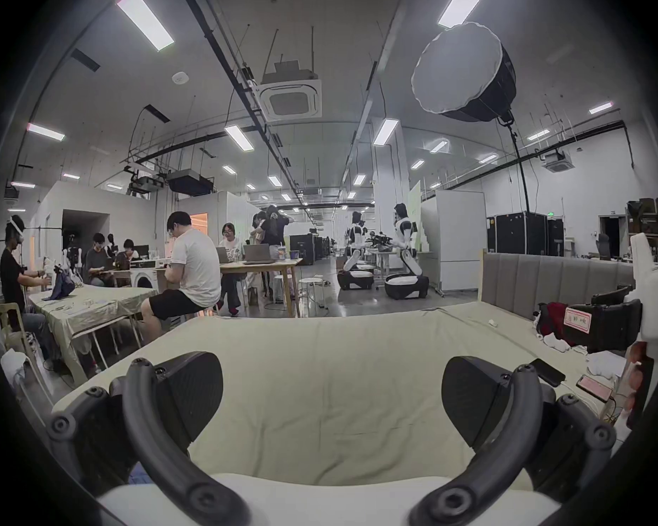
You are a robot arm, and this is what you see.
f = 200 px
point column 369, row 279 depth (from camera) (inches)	150
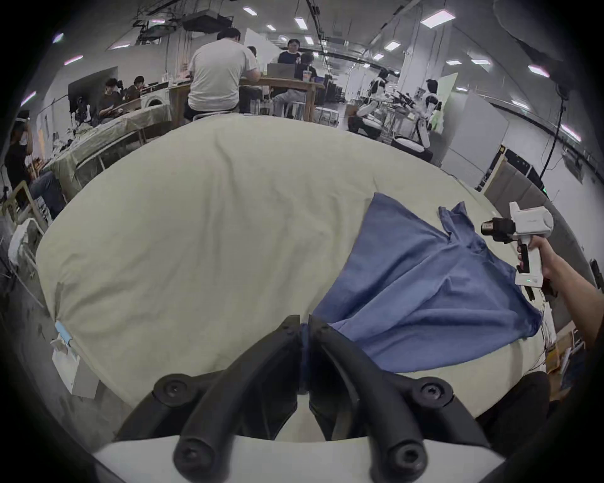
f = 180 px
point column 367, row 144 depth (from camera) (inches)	29
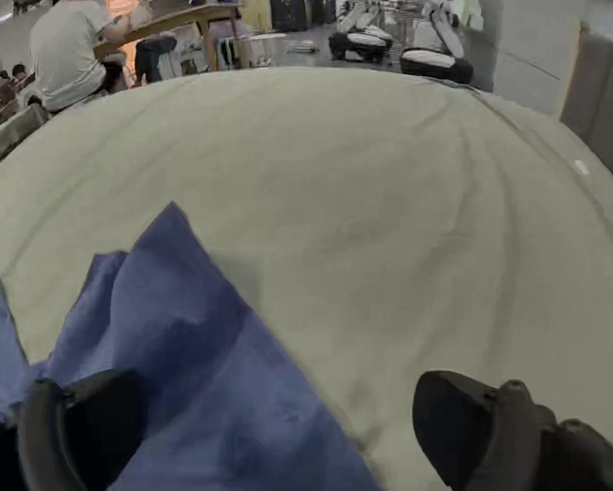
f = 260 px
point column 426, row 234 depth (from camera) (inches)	8
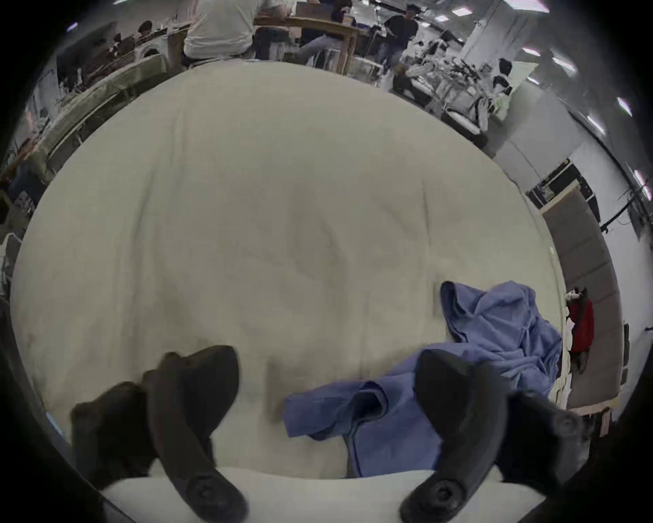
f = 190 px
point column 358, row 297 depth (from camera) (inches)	7
